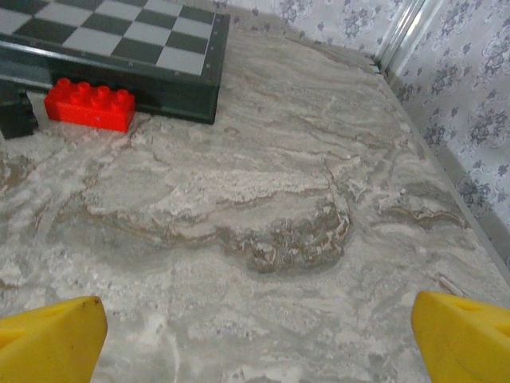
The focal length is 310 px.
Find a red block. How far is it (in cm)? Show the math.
Location: (89, 104)
Edges: (86, 125), (93, 86)
Size in pixels = sqrt((93 - 86)**2 + (125 - 86)**2) = 40 px
Physical size ~ 3.6 cm
Depth = focal length * physical size / size in pixels = 310 * 3.6 / 40 = 27.9 cm
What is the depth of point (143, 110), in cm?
29.1
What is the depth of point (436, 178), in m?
0.337
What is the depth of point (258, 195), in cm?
25.9
